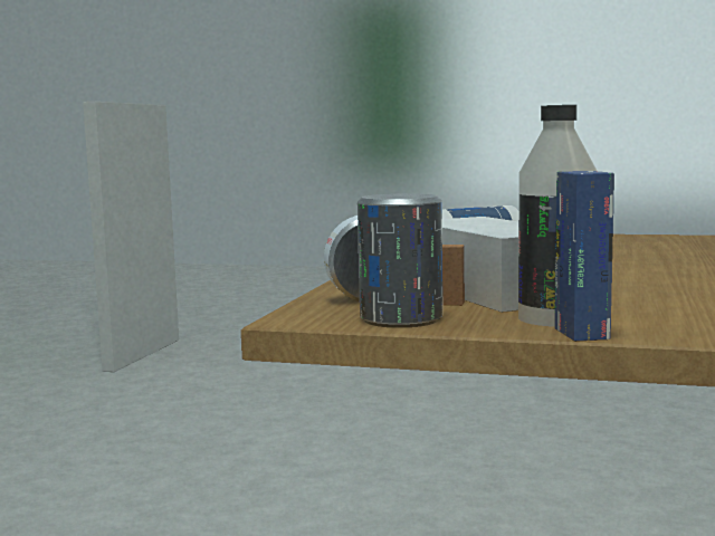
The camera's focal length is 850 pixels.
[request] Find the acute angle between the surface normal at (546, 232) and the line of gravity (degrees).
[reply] 90
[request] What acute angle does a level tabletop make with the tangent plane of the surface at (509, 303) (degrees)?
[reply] 90
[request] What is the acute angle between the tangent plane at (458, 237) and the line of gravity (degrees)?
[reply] 1
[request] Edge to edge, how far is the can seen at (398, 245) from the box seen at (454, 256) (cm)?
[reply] 3
